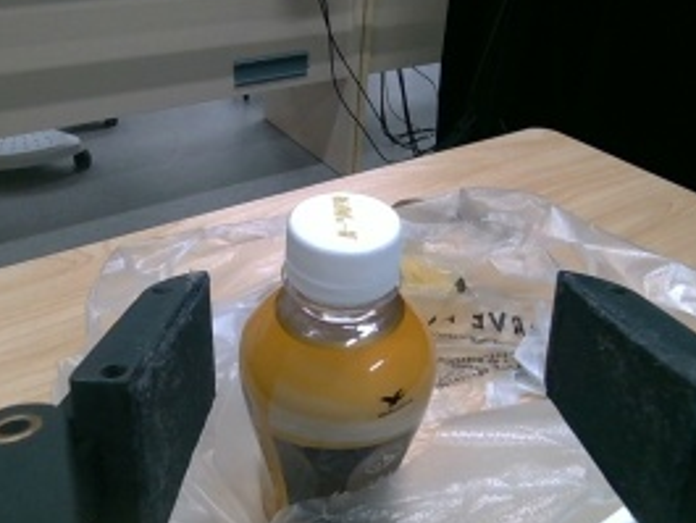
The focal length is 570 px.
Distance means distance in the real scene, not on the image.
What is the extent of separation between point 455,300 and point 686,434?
268 millimetres

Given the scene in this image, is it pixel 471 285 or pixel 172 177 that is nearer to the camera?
pixel 471 285

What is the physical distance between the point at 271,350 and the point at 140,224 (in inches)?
58.57

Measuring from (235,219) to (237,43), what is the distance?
1072mm

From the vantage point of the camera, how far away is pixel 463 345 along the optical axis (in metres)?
0.34

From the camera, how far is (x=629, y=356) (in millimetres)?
81

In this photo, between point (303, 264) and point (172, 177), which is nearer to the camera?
point (303, 264)

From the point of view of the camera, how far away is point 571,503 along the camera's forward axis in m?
0.17

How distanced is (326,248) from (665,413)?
81mm

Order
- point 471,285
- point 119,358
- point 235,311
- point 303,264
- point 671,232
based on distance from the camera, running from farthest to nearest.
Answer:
point 671,232 → point 471,285 → point 235,311 → point 303,264 → point 119,358

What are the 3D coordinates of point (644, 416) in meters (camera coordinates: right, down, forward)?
(0.040, 0.021, 0.078)

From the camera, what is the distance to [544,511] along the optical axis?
16.3 cm

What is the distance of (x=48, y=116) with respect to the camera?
1238 millimetres

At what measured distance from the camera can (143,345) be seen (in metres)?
0.07

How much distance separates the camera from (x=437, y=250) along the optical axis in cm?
32.3

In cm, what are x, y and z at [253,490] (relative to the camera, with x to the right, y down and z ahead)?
(-3.3, 8.0, 19.6)

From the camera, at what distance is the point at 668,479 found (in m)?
0.07

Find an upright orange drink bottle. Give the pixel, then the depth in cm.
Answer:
(337, 358), 14.9 cm
